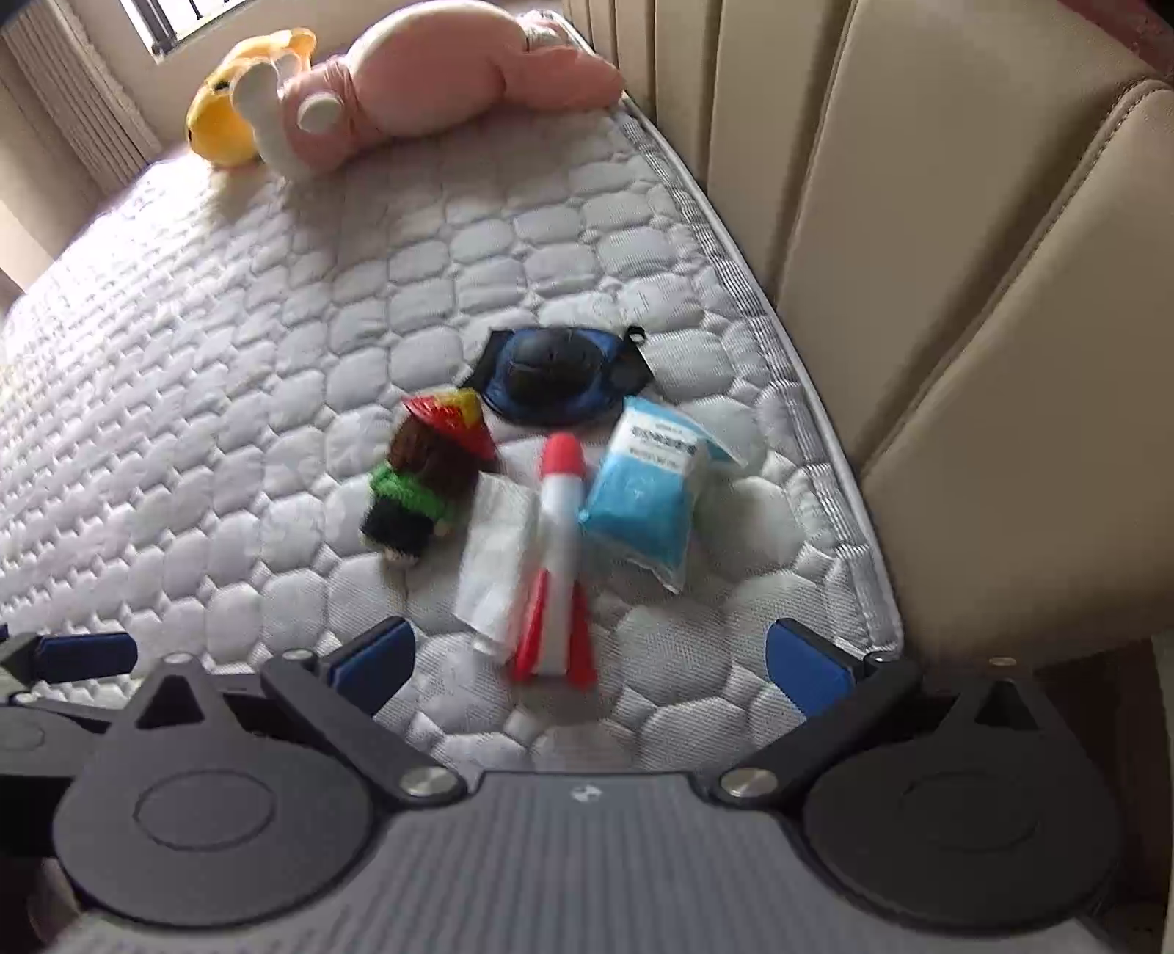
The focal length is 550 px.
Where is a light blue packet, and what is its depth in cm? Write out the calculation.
Pixel: (650, 478)
Opposite edges: (628, 558), (685, 415)
Size in the image = √((685 − 628)² + (558 − 415)²) = 154 px
Actual size ≈ 10.4 cm
Distance from the camera = focal length × actual size / size in the image = 550 × 10.4 / 154 = 37.1 cm
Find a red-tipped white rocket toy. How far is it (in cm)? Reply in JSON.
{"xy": [556, 637], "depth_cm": 32.2}
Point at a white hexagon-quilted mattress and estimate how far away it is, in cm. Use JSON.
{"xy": [210, 369], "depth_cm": 51.7}
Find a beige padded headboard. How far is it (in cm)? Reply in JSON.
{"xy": [943, 190], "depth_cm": 20.3}
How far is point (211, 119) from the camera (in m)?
0.588
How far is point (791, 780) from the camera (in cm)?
5.6
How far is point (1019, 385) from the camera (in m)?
0.198
